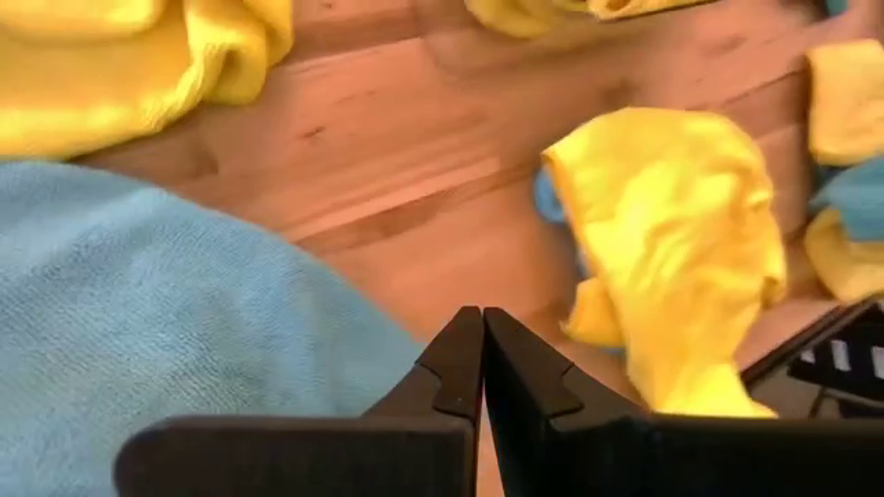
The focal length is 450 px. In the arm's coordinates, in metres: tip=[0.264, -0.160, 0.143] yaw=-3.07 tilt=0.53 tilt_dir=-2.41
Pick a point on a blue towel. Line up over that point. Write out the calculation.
Blue towel: pixel (851, 193)
Where the gripper would land: (350, 280)
Offset right in the picture ~ 0.397 m
Offset up in the picture ~ 0.057 m
Picture right, in the arm's axes = (cos(yaw), sin(yaw)) = (cos(-3.07), sin(-3.07)) = (-0.997, -0.072)
Picture up, in the arm's axes = (-sin(yaw), cos(yaw)) = (0.072, -0.997)
Move = offset right * picture right + offset up * picture up = 0.397 * (-0.997, -0.072) + 0.057 * (0.072, -0.997) = (-0.392, -0.085) m
New position = tip + move = (0.264, -0.160) + (-0.392, -0.085) = (-0.128, -0.245) m
Distance to move = sqrt((-0.392)**2 + (-0.085)**2) = 0.401 m
Lined up before the move (within 0.02 m)? 0.401 >= 0.02, so no
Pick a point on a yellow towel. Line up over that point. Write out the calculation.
Yellow towel: pixel (115, 62)
Where the gripper would land: (350, 280)
Offset right in the picture ~ -0.105 m
Offset up in the picture ~ 0.101 m
Picture right, in the arm's axes = (cos(yaw), sin(yaw)) = (cos(-3.07), sin(-3.07)) = (-0.997, -0.072)
Picture up, in the arm's axes = (-sin(yaw), cos(yaw)) = (0.072, -0.997)
Move = offset right * picture right + offset up * picture up = -0.105 * (-0.997, -0.072) + 0.101 * (0.072, -0.997) = (0.112, -0.093) m
New position = tip + move = (0.264, -0.160) + (0.112, -0.093) = (0.376, -0.253) m
Distance to move = sqrt(0.112**2 + (-0.093)**2) = 0.146 m
Lined up before the move (within 0.02 m)? 0.146 >= 0.02, so no
